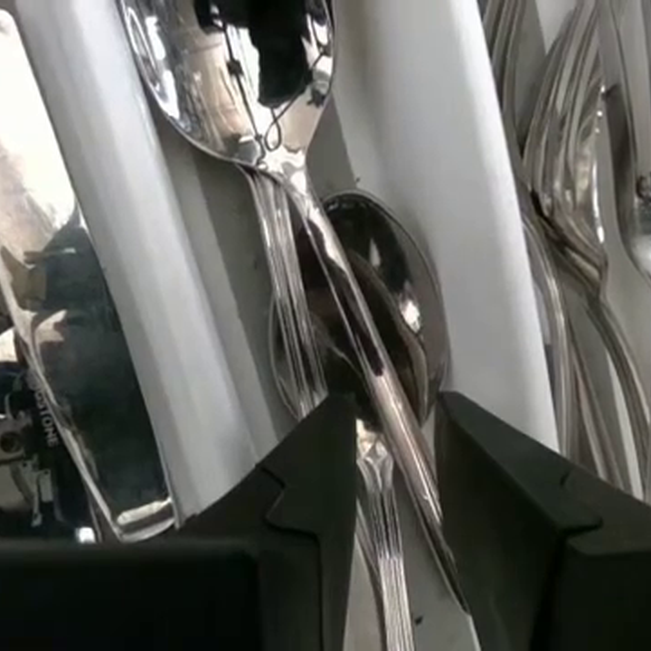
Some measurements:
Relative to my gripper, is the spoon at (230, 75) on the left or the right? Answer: left
